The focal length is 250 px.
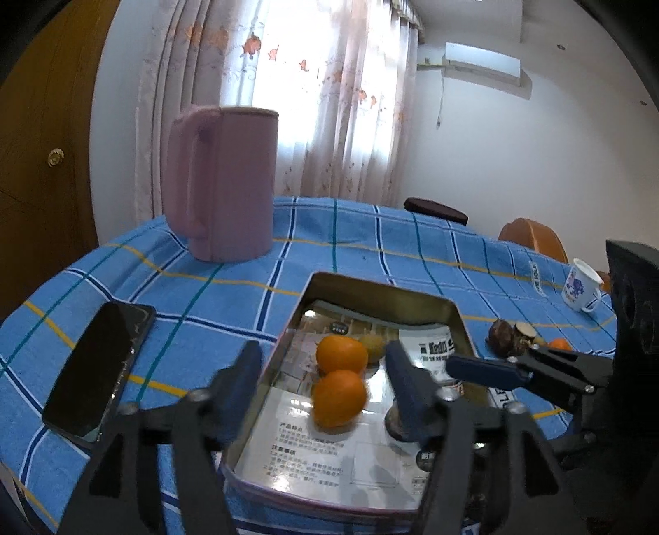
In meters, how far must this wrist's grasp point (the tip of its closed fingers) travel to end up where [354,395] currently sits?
0.041

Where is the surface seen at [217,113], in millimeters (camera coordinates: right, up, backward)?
(-122, 197, -228)

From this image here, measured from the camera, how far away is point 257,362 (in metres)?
0.098

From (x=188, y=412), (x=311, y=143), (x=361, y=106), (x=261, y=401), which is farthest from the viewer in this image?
(x=361, y=106)

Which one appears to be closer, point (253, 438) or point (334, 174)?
point (253, 438)

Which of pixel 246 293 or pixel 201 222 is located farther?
pixel 201 222

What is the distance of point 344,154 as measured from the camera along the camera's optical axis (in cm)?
148.5

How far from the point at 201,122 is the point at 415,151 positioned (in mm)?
2607

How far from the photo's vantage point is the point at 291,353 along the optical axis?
8.09 inches

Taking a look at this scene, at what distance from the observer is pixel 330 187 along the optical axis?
1.411 metres

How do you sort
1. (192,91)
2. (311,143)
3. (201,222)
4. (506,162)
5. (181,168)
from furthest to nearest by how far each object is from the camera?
(506,162), (311,143), (192,91), (201,222), (181,168)

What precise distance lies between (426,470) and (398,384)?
3.98 inches

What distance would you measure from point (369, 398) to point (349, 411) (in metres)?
0.042

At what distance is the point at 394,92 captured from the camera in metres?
1.666

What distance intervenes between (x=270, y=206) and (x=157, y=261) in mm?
183

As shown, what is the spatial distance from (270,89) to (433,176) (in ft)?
6.461

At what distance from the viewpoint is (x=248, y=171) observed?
0.294 meters

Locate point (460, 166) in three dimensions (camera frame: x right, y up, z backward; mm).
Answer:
(1392, 1164, -2064)

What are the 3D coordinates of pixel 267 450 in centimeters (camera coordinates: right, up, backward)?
(-3.4, -10.5, -12.8)

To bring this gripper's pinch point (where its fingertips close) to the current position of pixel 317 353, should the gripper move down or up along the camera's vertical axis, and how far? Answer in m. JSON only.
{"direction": "down", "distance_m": 0.019}

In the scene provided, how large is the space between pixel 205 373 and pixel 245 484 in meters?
0.112

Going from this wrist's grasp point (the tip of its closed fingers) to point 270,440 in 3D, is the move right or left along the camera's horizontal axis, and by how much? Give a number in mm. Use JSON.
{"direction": "left", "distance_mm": 33}

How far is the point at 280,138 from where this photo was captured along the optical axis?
42.25 inches

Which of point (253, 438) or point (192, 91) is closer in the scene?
point (253, 438)

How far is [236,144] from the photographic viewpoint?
0.266 meters

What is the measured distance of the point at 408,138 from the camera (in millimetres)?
2075

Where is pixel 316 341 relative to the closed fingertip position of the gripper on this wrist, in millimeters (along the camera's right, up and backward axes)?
(-4, -19, -93)
